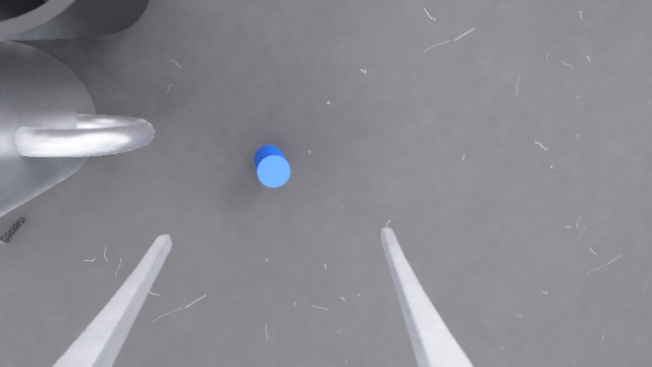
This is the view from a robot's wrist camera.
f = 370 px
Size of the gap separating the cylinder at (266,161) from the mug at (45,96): 50 millimeters
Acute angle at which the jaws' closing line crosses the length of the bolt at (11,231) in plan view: 45 degrees
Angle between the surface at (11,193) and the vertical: 1 degree
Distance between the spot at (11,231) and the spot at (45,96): 96 millimeters
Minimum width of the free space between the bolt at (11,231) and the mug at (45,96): 16 millimeters
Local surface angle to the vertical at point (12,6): 7 degrees
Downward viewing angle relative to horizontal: 69 degrees
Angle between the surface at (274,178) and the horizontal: 0 degrees
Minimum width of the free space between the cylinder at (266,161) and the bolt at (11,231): 126 millimeters
